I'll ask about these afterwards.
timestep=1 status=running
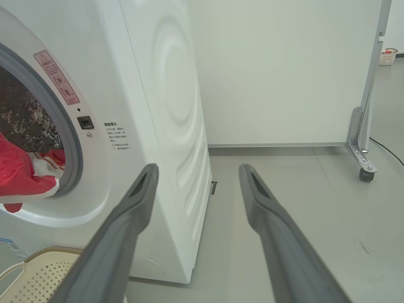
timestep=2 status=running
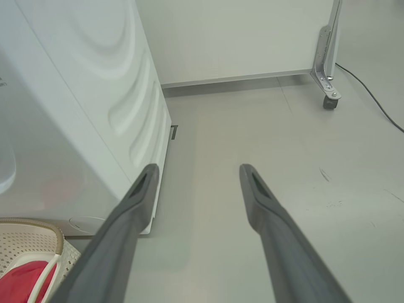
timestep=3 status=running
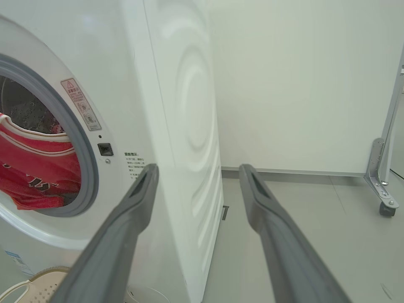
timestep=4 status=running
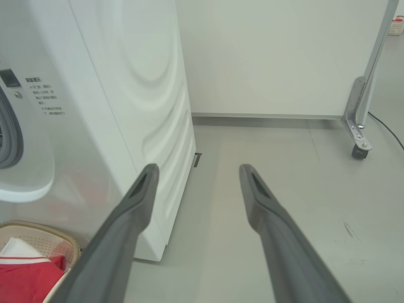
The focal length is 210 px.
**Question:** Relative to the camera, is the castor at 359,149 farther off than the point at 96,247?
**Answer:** Yep.

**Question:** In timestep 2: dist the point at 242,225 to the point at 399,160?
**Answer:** Estimated: 20.1 in.

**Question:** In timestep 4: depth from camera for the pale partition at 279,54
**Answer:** I'd say 31.3 in.

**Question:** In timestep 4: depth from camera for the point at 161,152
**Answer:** Somewhere near 19.2 in.

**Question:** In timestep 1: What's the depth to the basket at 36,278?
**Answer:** Depth: 19.8 in.

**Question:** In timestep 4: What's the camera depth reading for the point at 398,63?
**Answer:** Close to 61.9 in.

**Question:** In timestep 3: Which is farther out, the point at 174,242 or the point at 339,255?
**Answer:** It would be the point at 339,255.

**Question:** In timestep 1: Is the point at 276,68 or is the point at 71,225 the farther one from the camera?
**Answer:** The point at 276,68, by depth.

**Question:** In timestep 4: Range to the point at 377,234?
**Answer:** Close to 21.8 in.

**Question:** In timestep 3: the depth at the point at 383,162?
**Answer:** 35.0 in or so.

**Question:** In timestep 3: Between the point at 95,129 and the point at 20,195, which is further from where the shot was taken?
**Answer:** Looks like the point at 20,195.

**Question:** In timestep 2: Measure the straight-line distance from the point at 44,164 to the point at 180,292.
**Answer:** approx 15.0 in

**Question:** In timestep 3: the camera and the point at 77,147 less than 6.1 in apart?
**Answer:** Nope.

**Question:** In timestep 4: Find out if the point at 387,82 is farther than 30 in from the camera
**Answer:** Yep.

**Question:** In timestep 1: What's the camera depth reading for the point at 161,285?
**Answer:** The point at 161,285 sits about 22.0 in away.

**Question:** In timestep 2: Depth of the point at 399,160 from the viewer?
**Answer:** Maybe 24.3 in.

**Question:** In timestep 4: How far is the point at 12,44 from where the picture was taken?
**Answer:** It's 7.9 in away.

